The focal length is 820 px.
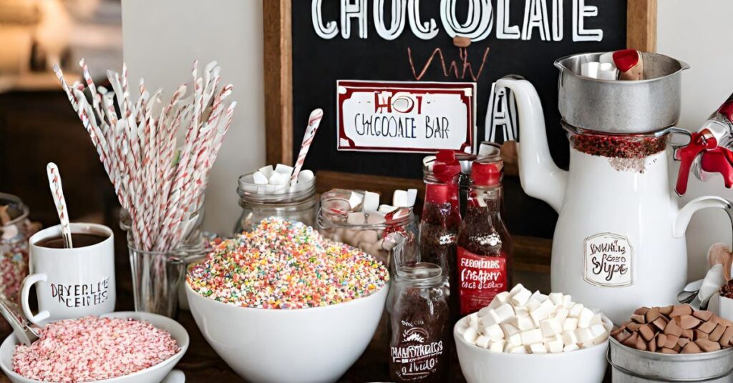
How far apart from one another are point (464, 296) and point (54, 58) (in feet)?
3.60

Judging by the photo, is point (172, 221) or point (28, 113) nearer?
point (172, 221)

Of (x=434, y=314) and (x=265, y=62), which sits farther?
(x=265, y=62)

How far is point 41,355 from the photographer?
1126mm

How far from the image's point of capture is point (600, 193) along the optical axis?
105cm

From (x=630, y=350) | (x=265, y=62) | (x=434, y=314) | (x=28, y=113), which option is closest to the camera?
(x=630, y=350)

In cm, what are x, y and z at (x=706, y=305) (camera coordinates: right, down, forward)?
(44, 15, 105)

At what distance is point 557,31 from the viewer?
1.16m

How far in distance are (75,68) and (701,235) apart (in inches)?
49.6

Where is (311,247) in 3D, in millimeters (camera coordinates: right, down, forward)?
(-77, 78, 1126)

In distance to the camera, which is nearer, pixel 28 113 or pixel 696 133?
pixel 696 133

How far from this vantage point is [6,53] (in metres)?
1.76

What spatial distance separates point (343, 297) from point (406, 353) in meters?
0.12

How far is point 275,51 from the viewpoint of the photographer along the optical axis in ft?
4.46

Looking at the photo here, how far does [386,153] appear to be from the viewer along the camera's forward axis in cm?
131

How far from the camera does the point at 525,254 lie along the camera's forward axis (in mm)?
1240

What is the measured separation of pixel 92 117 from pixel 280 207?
1.07ft

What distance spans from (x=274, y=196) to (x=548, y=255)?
42 cm

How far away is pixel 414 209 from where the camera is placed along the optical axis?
4.27 feet

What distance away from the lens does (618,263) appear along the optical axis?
105 cm

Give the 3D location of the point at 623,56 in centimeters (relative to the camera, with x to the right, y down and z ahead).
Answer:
(32, -17, 103)

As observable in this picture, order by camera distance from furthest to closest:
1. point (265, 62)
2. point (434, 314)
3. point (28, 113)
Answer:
point (28, 113) > point (265, 62) > point (434, 314)

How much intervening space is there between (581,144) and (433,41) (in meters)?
0.31
